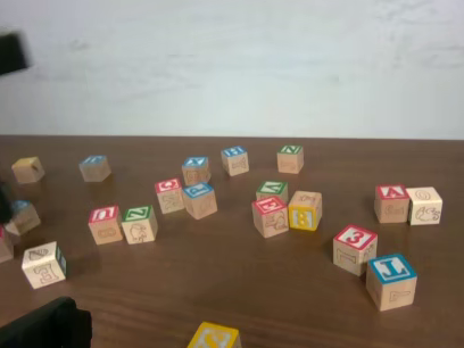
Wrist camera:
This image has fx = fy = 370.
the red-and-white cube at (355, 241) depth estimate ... 13.2 inches
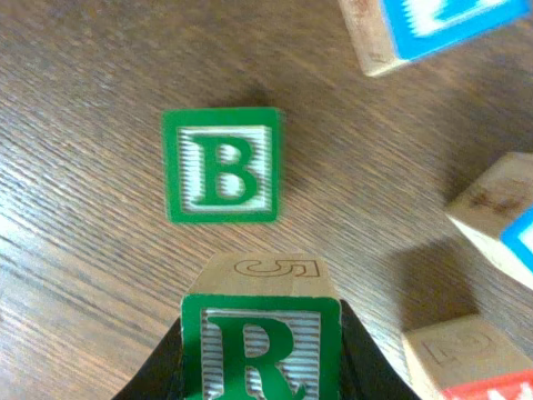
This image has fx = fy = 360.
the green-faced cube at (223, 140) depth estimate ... 3.7 inches
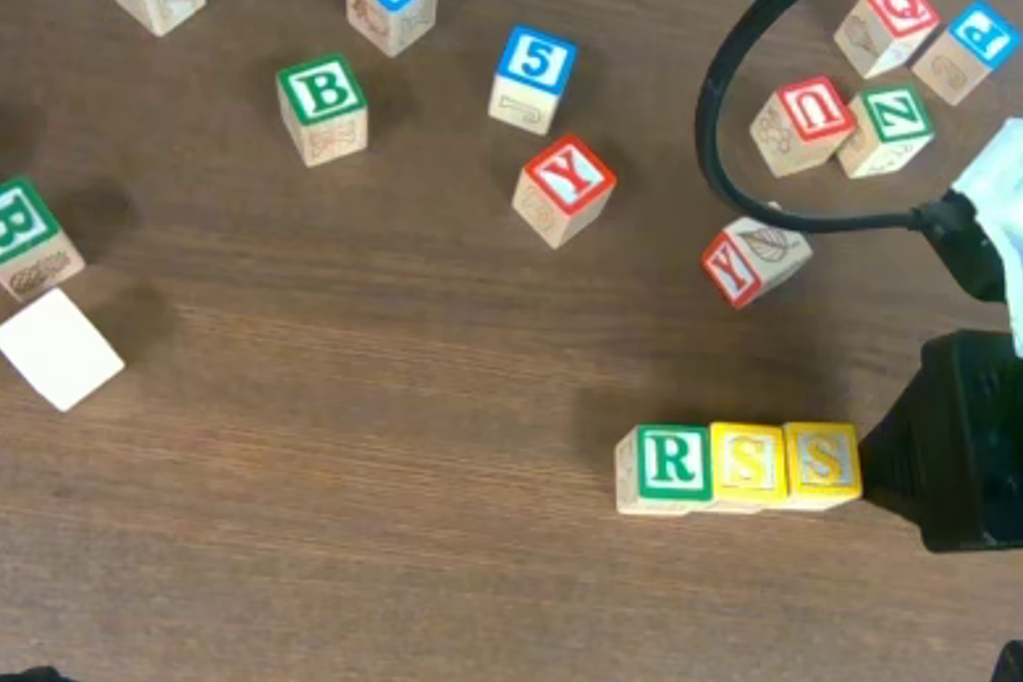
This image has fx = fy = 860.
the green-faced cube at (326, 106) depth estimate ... 14.1 inches
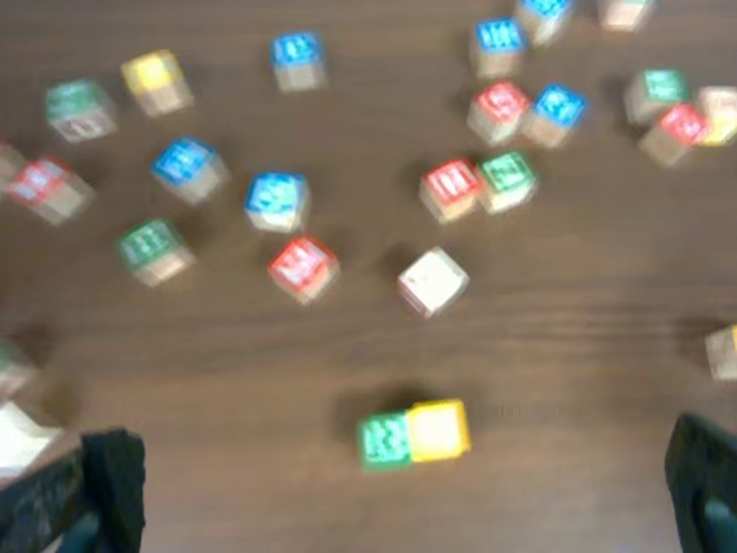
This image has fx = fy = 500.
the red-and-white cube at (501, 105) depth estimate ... 15.4 inches
